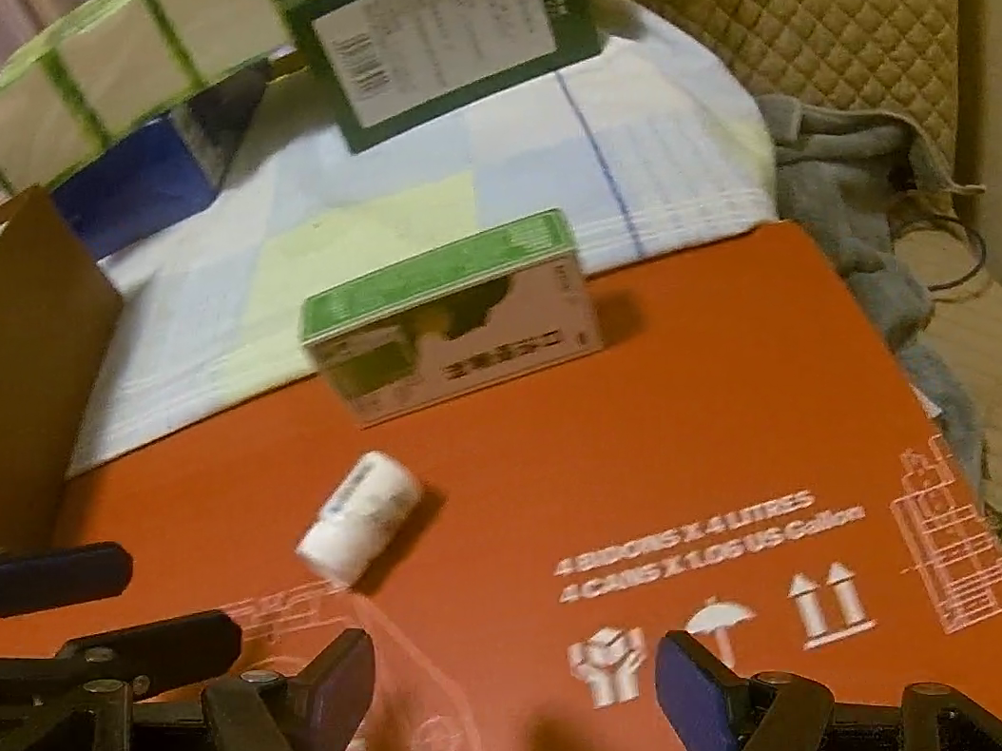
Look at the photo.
Between the small green box located at x=488, y=307 and the small white tube, the tinier object in reality is the small white tube.
The blue box located at x=165, y=170 is placed, relative to the small white tube, to the left in this shot.
To place the blue box located at x=165, y=170 at the small green box located at x=488, y=307, the robot would have to move it horizontally to the right in the image.
Toward the blue box located at x=165, y=170, the small white tube must move in the image in this vertical direction: up.
toward the blue box located at x=165, y=170, the camera-relative depth direction for the small green box located at x=488, y=307: farther
In this shot, the vertical image direction of the blue box located at x=165, y=170 with respect to the small green box located at x=488, y=307 is up.
the blue box located at x=165, y=170 is the destination; in depth from the camera, the small white tube goes farther
